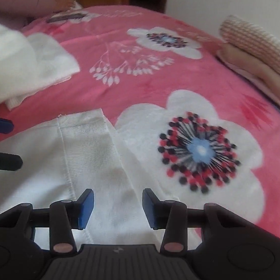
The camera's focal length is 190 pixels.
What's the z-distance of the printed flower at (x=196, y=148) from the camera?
9.9 inches.
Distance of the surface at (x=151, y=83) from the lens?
13.1 inches.
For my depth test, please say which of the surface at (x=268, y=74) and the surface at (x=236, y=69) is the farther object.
The surface at (x=236, y=69).
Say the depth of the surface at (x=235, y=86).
15.3 inches.
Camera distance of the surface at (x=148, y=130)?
10.2 inches.
